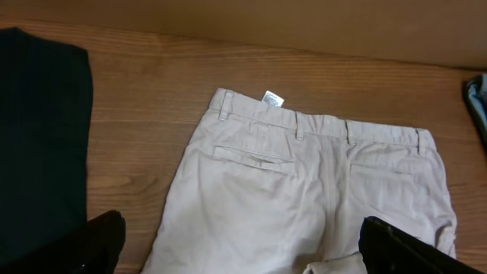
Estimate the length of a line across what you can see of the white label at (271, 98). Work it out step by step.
True span ≈ 3.7 cm
Edge pixels: (264, 95), (282, 104)
Span in pixels = √((282 - 264)² + (104 - 95)²) = 20 px
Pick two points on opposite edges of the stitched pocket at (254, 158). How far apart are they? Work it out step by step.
True span ≈ 14.4 cm
Edge pixels: (214, 150), (295, 168)
Span in pixels = √((295 - 214)² + (168 - 150)²) = 83 px
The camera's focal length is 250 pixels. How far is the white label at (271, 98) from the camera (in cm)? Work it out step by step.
Distance = focal length × true span / span in pixels = 250 × 3.7 / 20 = 46.2 cm
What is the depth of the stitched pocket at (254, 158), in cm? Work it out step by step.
Distance = focal length × true span / span in pixels = 250 × 14.4 / 83 = 43.4 cm
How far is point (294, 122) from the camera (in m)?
0.455
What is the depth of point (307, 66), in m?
0.488
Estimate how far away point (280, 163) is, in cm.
43.2
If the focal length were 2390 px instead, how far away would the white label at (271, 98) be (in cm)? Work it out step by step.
Distance = focal length × true span / span in pixels = 2390 × 3.7 / 20 = 442.1 cm
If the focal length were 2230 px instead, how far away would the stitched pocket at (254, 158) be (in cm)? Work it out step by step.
Distance = focal length × true span / span in pixels = 2230 × 14.4 / 83 = 386.9 cm
